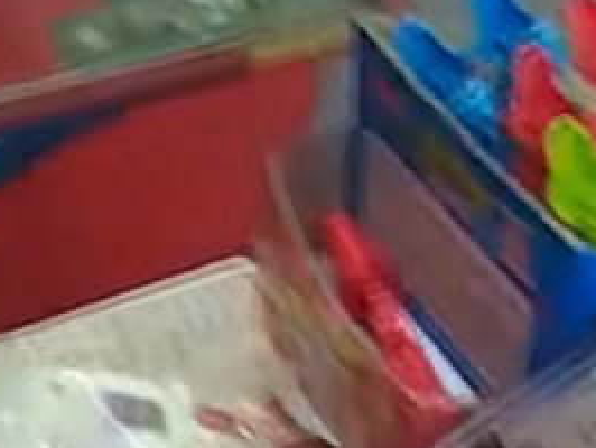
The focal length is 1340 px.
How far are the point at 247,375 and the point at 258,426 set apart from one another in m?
0.089

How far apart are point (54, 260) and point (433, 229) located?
1.884ft

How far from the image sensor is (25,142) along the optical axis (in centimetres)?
116.3

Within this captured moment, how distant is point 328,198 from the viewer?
2.667 ft

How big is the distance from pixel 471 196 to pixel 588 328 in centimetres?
9.2

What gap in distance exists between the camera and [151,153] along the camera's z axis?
1.182m

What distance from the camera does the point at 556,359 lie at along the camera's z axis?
2.021 ft

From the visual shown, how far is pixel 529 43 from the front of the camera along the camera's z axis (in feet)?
2.224

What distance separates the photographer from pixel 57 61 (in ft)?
3.891

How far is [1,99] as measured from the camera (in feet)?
3.720

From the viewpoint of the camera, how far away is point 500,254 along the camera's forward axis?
2.202 ft

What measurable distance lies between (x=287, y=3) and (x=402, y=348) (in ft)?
2.039

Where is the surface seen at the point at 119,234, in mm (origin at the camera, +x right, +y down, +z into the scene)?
(-161, 9, 1204)

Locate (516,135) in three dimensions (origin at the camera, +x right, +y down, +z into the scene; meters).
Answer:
(0.107, -0.043, 0.668)

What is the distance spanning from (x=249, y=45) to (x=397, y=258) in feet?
1.644

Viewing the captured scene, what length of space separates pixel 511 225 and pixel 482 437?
0.107m

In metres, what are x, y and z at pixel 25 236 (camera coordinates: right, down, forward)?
(-0.242, 0.011, 1.182)

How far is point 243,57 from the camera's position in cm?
118.4
